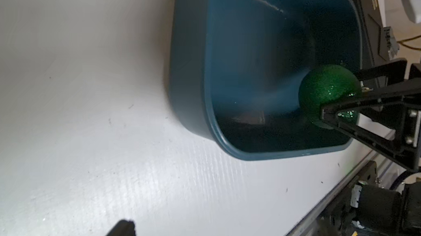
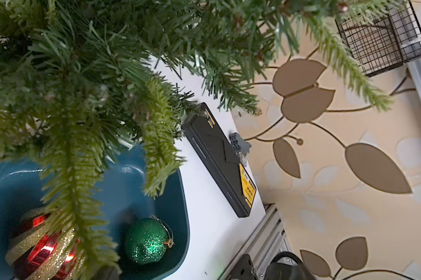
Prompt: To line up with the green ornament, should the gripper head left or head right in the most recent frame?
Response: Left

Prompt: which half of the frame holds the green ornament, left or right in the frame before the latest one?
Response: Right

